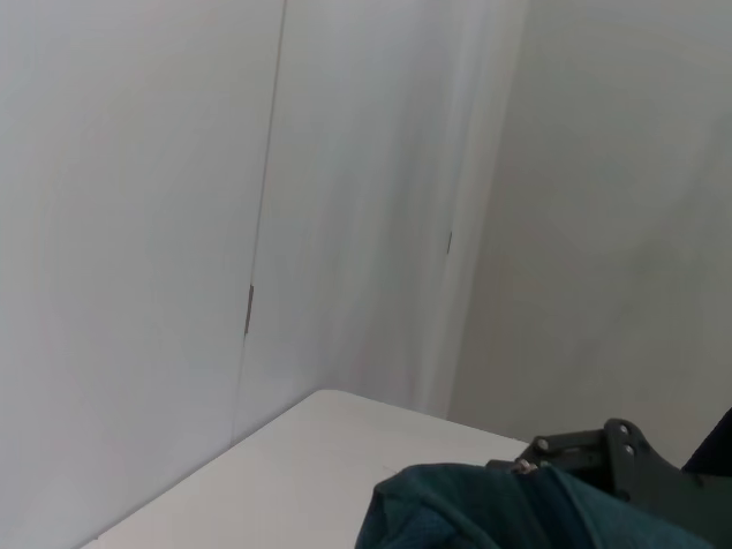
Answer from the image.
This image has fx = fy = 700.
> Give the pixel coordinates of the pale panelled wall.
x=228, y=227
